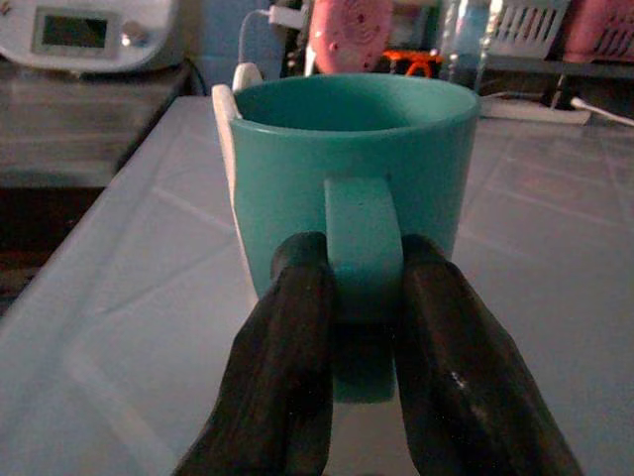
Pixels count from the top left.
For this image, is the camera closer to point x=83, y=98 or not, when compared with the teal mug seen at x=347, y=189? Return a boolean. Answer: False
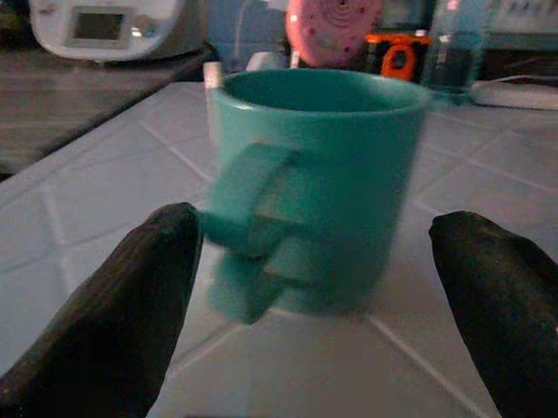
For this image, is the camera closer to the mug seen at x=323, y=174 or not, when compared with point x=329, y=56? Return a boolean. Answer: True
